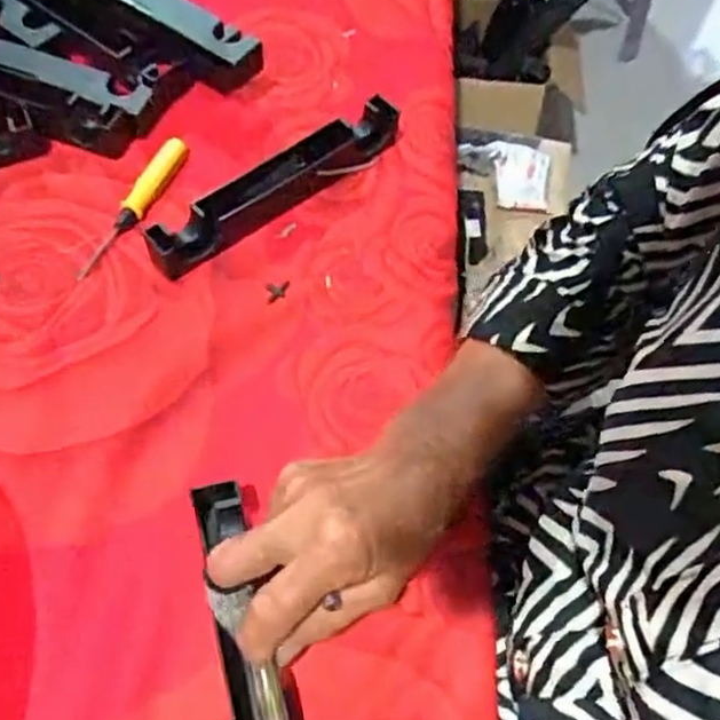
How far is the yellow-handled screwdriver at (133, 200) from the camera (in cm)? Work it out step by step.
Edges: (180, 138), (78, 282)
True span parallel to the image plane ≈ 11.4 cm
Apparent span = √((180 − 78)² + (282 − 138)²) = 176 px
Focal length ≈ 750 px
Distance = focal length × true span ÷ apparent span = 750 × 11.4 ÷ 176 = 48.6 cm
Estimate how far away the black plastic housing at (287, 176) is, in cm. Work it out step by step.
Edges: (152, 259), (399, 115)
True span parallel to the image plane ≈ 18.8 cm
Apparent span = √((399 − 152)² + (259 − 115)²) = 286 px
Distance = focal length × true span ÷ apparent span = 750 × 18.8 ÷ 286 = 49.3 cm
